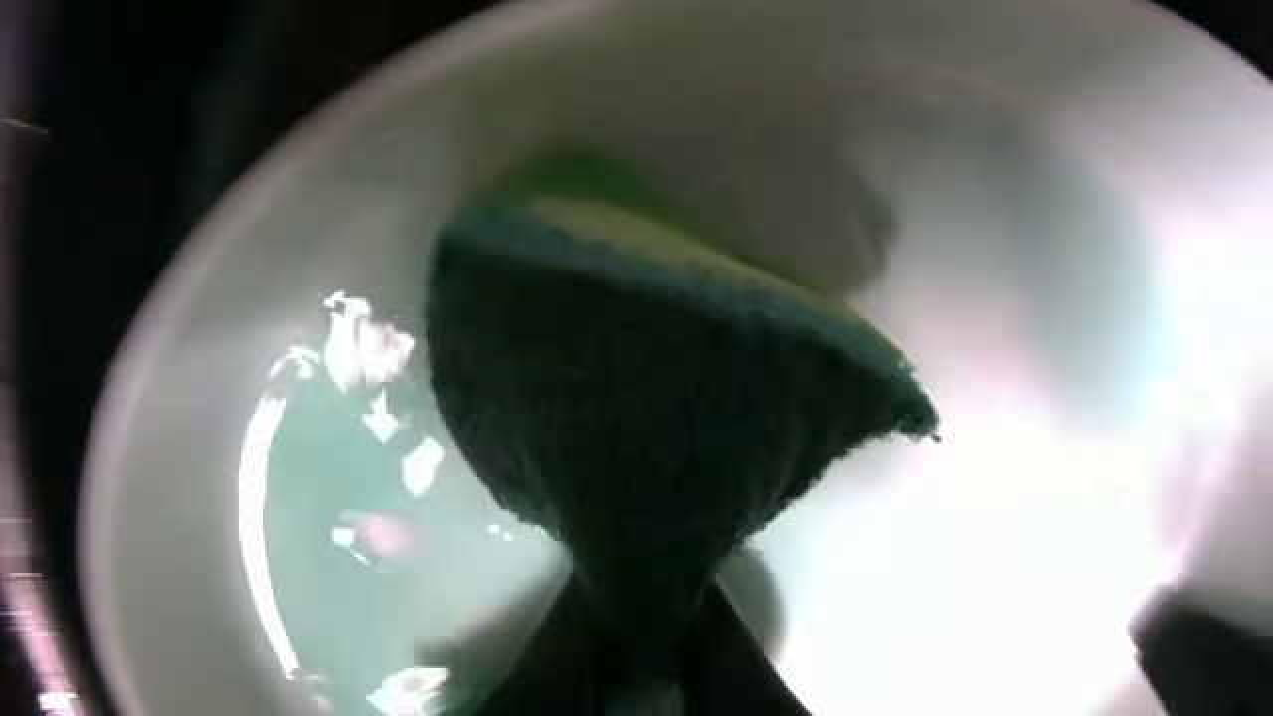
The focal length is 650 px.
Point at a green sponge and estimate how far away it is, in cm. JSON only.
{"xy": [661, 386], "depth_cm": 7.6}
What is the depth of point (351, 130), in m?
0.075
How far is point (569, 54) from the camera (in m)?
0.074
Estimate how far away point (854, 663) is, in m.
0.117
